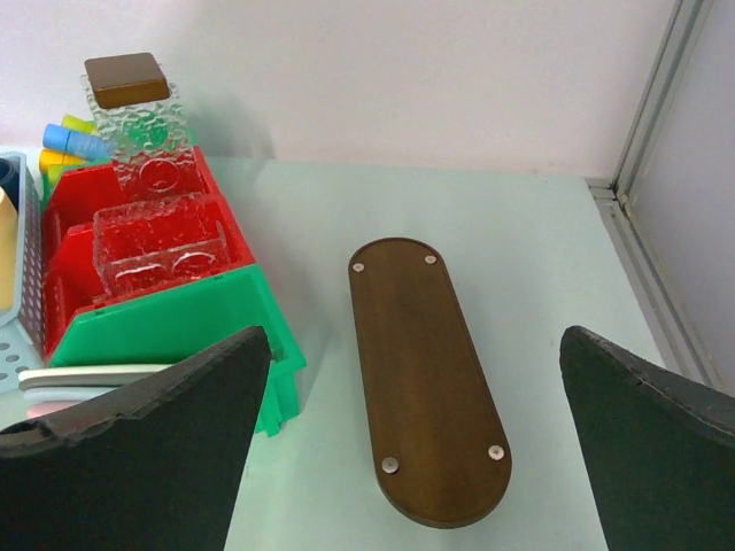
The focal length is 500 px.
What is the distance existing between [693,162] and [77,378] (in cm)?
65.2

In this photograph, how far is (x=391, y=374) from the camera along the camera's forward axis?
0.423 metres

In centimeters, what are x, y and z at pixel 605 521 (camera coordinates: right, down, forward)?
(5.5, 5.7, 10.9)

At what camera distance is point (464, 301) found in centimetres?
50.8

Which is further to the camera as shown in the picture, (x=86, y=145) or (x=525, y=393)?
(x=86, y=145)

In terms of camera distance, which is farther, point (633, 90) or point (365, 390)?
point (633, 90)

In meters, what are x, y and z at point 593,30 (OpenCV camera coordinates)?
(0.284, -0.309, 0.595)

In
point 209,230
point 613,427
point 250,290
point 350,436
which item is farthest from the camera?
point 209,230

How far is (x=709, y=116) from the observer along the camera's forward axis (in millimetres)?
518

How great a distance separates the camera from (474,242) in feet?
1.899

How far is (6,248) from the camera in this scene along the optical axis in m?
0.484

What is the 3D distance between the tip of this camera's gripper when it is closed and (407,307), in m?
0.333

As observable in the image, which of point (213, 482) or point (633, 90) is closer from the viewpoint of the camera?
point (213, 482)

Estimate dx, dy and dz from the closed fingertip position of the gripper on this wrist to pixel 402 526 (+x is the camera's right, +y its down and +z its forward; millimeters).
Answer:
(11, 158, 194)

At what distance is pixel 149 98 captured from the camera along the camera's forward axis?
0.478 m

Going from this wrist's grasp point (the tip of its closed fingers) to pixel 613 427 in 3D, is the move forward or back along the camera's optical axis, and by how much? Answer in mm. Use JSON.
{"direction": "back", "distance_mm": 45}

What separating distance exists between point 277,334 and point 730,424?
13.42 inches

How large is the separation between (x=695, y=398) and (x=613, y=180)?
73.5cm

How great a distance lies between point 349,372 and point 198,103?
0.482 meters

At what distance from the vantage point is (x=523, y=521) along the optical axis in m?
0.344

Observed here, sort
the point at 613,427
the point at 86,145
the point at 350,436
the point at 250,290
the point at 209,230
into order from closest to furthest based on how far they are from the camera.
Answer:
the point at 613,427
the point at 350,436
the point at 250,290
the point at 209,230
the point at 86,145

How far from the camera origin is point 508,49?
24.58 inches

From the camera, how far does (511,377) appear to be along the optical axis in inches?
17.20

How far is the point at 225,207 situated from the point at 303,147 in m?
0.283

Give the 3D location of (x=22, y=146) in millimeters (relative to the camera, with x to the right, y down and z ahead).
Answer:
(-512, -193, 783)

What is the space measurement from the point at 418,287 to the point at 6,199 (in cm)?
39.0

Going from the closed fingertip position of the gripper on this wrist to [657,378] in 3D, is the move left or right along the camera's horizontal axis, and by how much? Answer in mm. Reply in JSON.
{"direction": "right", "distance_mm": 45}
